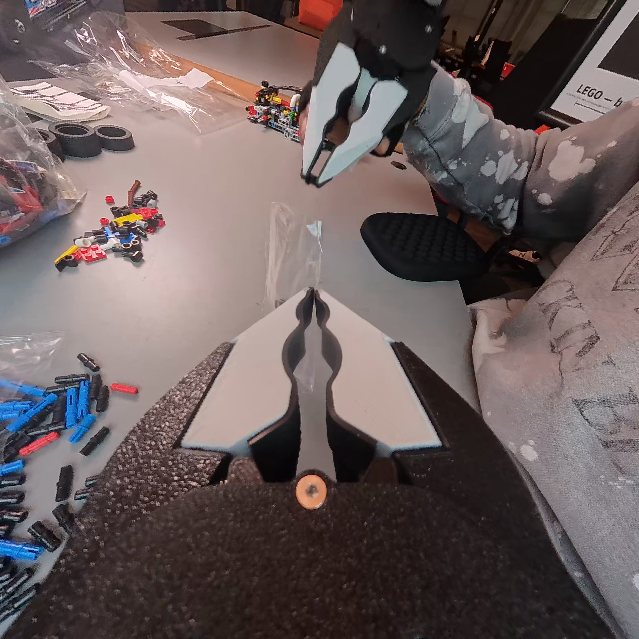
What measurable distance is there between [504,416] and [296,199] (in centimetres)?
34.9

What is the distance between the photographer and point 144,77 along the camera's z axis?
0.443 meters

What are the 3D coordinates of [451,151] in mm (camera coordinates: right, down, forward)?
(155, -197, 316)

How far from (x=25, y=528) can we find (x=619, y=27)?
91.1cm

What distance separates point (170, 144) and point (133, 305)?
1.000 feet

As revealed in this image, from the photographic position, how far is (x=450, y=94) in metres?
0.284

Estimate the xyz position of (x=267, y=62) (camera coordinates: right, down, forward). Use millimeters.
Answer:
(-147, -721, 751)

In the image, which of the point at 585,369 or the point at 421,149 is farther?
the point at 421,149

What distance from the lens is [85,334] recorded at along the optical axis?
0.194 m

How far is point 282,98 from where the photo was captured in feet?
1.816

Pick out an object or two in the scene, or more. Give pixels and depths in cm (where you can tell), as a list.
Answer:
- part-built model [276,110]: 51.5 cm
- black chair seat [422,245]: 34.9 cm
- grey table [207,193]: 34.0 cm
- small clear plastic bag [294,249]

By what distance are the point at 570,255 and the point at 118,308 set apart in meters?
0.386

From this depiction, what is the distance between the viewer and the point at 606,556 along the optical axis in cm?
14.8

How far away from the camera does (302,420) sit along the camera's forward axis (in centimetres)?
19.4

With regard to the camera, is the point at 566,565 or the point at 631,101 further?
the point at 631,101

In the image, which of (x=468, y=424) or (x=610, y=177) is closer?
(x=468, y=424)

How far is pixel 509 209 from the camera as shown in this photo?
35.6 centimetres

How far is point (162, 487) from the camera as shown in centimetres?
5.6
